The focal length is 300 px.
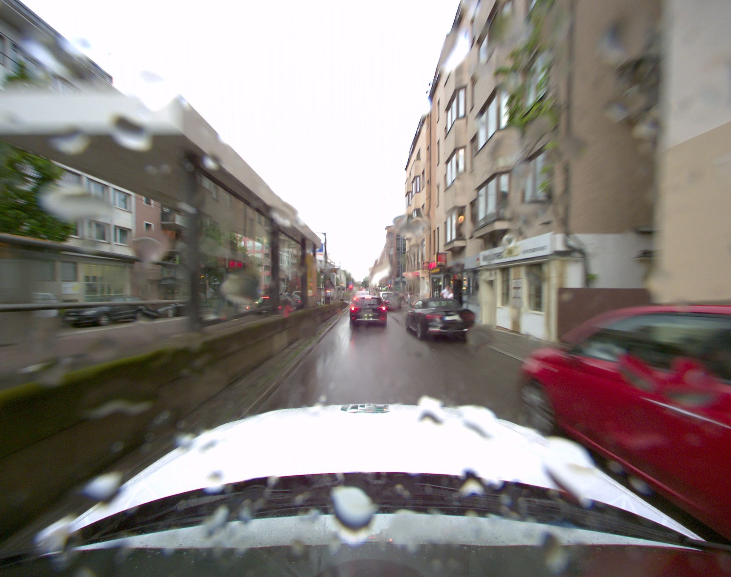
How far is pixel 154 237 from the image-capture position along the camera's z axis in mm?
29048

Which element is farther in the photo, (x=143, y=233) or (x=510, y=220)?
(x=143, y=233)

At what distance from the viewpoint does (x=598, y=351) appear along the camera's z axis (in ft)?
8.72

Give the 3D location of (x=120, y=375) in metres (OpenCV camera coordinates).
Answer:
(-2.00, 0.70, 2.37)

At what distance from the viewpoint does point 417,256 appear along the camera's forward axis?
1250 inches

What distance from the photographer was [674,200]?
5.40 m

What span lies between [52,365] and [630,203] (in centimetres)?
1236

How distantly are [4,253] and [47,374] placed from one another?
82 cm

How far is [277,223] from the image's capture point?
7.25m

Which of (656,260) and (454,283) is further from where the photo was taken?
(454,283)

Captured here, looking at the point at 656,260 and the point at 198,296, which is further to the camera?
the point at 656,260

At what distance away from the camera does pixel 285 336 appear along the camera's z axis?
7711mm

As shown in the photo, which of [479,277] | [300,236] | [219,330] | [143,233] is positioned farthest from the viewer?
[143,233]

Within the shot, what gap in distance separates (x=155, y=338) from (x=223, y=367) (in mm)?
1003

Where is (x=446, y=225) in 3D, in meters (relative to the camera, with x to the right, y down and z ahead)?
(5.01, -3.82, 18.44)

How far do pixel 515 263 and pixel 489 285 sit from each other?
323cm

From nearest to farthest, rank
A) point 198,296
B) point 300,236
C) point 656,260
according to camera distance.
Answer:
point 198,296 → point 656,260 → point 300,236

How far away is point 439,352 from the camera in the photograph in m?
7.75

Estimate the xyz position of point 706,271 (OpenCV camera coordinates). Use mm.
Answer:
(5537, -262, 4893)

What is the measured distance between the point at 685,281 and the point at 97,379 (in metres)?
8.17

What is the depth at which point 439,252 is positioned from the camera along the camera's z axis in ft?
72.0

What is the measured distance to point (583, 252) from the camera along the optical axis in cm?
865

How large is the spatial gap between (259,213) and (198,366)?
3.81 metres
